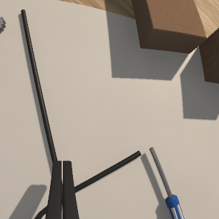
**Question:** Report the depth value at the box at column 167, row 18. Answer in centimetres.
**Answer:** about 17.3 cm

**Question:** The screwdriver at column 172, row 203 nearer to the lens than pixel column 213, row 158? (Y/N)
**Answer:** Y

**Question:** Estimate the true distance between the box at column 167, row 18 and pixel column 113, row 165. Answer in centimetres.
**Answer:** about 14.7 cm

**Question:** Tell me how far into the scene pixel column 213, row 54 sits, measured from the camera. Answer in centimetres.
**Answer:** about 19.4 cm

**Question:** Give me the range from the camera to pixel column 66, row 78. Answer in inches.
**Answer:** about 7.2 in

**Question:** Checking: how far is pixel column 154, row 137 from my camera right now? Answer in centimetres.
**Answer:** about 18.9 cm

